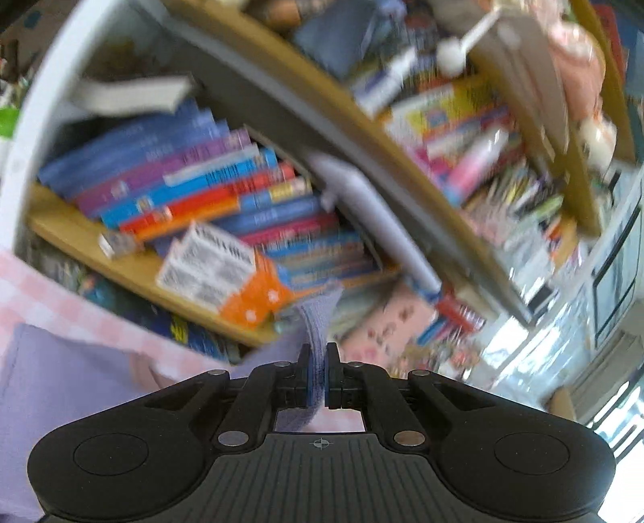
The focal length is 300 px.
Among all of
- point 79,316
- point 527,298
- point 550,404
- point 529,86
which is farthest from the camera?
point 550,404

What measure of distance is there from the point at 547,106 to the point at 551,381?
2.481 m

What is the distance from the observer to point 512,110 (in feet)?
1.160

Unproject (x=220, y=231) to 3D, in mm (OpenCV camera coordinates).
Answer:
(-126, -57, 353)

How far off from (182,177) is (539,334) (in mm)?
788

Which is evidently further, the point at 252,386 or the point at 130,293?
the point at 130,293

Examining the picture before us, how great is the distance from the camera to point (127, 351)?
237 mm

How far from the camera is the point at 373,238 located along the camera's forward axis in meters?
0.411

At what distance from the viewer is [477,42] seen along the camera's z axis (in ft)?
0.859

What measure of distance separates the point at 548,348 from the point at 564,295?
1244 mm

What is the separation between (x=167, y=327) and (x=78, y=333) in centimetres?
16.4

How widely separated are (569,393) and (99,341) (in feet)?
10.951

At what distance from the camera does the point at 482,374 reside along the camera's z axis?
0.648 m

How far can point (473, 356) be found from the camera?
0.622 m

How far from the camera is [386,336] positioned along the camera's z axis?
0.436 meters

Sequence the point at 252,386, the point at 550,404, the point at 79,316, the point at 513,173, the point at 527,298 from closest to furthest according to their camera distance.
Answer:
the point at 252,386
the point at 79,316
the point at 513,173
the point at 527,298
the point at 550,404

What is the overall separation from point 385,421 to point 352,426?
40.0cm

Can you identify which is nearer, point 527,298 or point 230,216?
point 230,216

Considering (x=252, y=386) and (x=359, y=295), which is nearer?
(x=252, y=386)

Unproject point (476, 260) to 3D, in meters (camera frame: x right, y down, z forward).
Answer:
(0.267, -0.029, 0.474)

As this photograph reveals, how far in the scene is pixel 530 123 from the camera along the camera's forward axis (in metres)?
0.340

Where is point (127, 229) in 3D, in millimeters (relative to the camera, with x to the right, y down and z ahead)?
(-243, -60, 314)

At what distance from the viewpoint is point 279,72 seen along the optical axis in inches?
10.46
